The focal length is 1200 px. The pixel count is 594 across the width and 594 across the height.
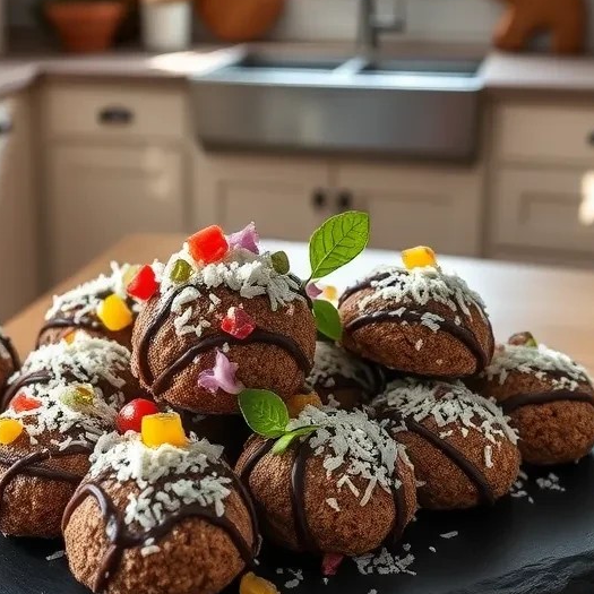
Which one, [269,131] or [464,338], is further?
[269,131]

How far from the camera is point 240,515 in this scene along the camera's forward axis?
86 centimetres

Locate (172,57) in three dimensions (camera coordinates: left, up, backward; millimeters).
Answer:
(378, 727, -3600)

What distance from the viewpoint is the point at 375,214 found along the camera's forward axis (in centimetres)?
318

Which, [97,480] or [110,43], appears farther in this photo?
[110,43]

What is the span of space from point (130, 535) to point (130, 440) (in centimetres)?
8

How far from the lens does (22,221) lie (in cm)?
335

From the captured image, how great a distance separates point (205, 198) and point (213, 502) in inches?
98.9

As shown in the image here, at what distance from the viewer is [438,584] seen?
90 cm

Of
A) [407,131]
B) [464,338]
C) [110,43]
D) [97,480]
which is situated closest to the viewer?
[97,480]

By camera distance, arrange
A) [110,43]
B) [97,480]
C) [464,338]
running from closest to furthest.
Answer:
[97,480]
[464,338]
[110,43]

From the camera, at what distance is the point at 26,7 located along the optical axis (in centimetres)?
403

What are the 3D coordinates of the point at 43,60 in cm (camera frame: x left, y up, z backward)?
(75, 70, -351)

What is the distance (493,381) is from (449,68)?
2610 mm

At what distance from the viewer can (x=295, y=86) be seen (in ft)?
10.2

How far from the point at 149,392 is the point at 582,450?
40 centimetres

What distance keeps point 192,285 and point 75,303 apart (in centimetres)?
23

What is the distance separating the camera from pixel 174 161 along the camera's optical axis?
10.9 ft

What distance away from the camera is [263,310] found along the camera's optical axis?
0.94m

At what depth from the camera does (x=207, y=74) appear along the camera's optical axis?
3.20 meters

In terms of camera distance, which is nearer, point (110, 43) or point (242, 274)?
point (242, 274)

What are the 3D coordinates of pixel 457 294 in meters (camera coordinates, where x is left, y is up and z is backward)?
(-0.14, 0.00, -1.04)

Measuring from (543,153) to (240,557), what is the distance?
238 cm
